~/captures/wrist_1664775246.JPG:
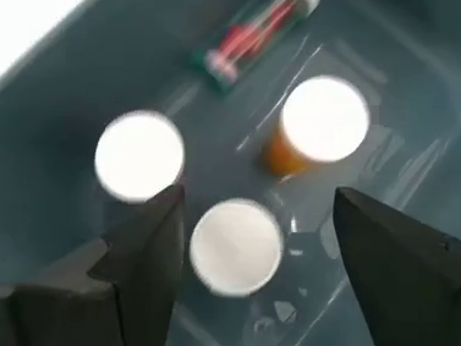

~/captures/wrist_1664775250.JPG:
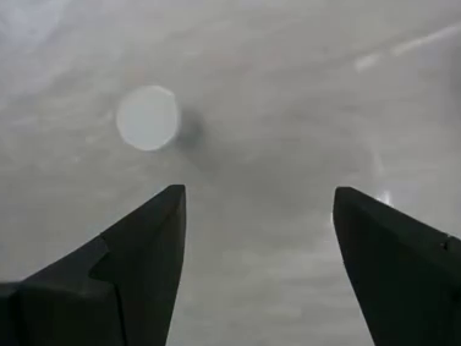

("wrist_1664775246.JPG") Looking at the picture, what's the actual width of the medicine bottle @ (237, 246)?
1.1 inches
